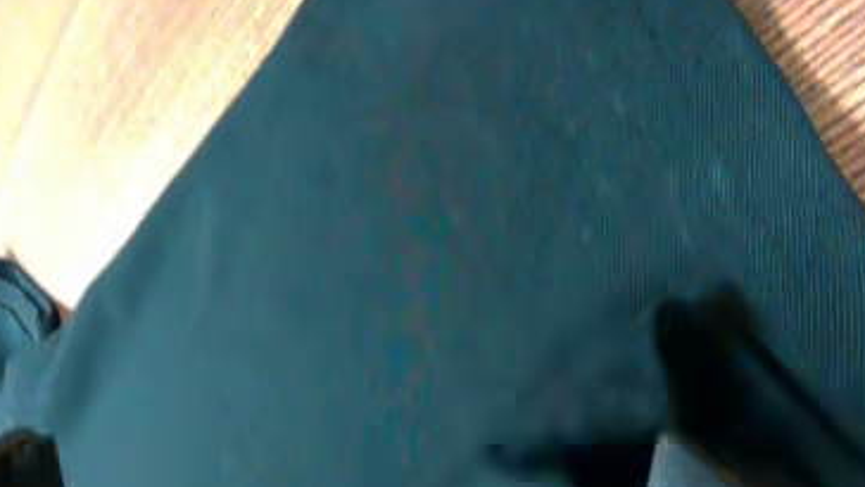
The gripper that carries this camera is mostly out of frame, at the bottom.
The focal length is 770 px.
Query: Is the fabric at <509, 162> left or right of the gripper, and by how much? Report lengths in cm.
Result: Should be 3.5 centimeters right.
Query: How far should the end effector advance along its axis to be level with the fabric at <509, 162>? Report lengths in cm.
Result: Approx. 9.4 centimeters.
